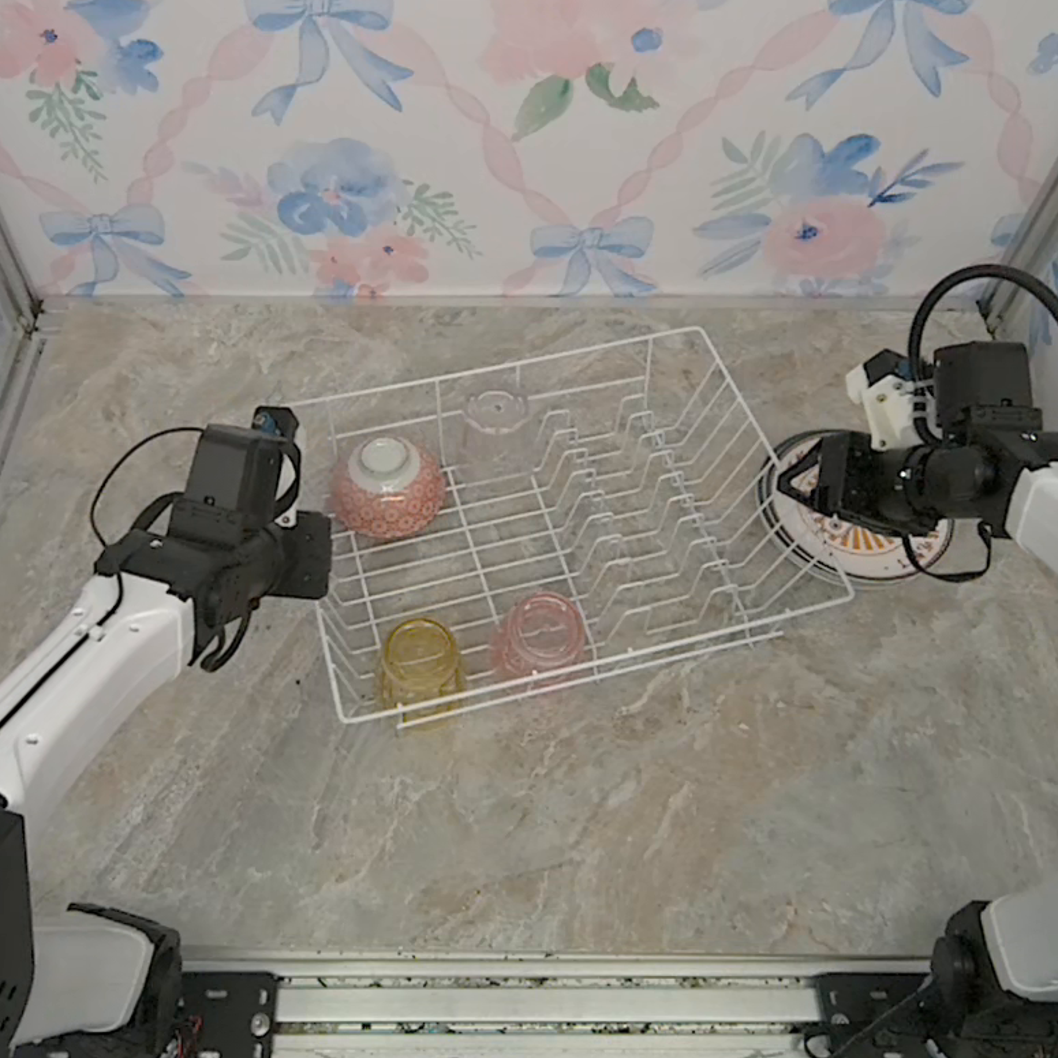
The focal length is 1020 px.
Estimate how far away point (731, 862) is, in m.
0.832
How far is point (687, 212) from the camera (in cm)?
117.2
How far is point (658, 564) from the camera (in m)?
1.000
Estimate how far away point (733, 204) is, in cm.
116.1
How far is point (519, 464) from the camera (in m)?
1.082
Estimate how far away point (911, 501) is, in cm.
77.6
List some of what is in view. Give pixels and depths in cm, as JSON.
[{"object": "clear drinking glass", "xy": [508, 429], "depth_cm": 97.4}]
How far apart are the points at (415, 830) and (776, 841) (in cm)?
29.9
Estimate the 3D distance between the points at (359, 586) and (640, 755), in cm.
29.7
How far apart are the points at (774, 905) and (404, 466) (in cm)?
48.9
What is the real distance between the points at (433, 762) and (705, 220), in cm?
67.6
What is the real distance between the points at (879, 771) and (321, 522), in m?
0.531
